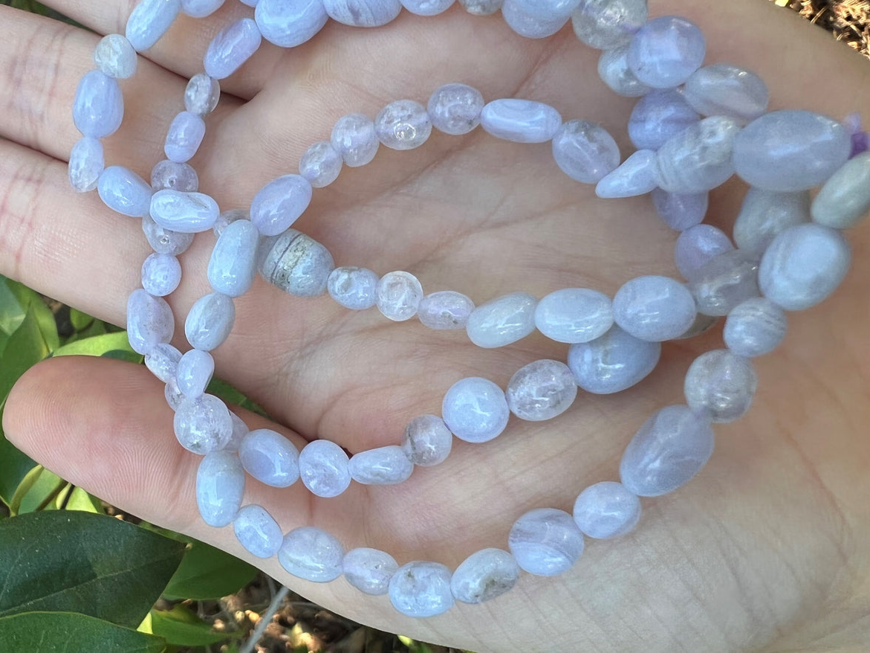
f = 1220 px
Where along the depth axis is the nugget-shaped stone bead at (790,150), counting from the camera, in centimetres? 16.4
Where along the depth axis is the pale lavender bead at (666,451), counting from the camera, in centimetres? 17.0
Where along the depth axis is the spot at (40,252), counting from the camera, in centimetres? 20.8
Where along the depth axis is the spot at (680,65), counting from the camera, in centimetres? 18.1
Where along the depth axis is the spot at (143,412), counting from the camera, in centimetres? 19.2
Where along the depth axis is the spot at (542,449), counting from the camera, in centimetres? 18.8
